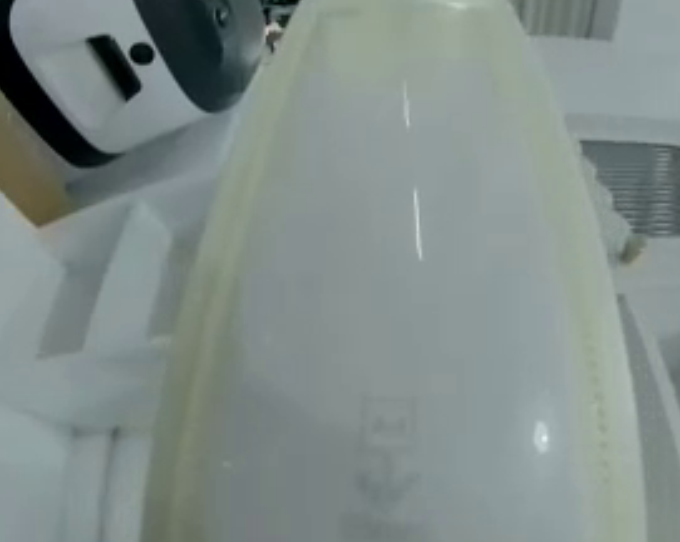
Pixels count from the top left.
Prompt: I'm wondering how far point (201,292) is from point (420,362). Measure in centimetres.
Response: 4.9 centimetres

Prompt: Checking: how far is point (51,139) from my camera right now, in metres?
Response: 0.892 metres

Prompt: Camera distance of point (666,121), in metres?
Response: 0.449 metres

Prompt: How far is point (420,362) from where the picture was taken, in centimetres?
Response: 6.8 centimetres

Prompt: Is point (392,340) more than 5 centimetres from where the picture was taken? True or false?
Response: true

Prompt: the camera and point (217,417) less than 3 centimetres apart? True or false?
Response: false

